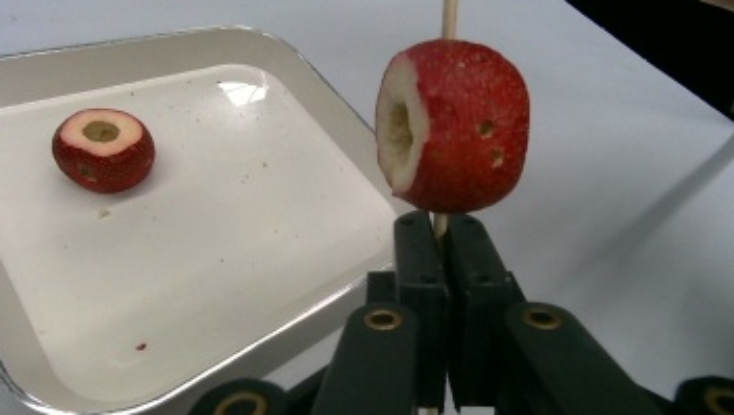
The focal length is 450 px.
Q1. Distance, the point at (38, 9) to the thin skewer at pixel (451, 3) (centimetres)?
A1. 23.1 centimetres

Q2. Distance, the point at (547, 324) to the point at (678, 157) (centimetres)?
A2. 31.1 centimetres

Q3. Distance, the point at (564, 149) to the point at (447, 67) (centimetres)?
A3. 22.5 centimetres

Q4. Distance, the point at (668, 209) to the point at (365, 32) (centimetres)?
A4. 21.9 centimetres

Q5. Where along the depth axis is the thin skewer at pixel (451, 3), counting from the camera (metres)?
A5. 0.091 metres

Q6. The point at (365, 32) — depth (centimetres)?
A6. 29.9 centimetres

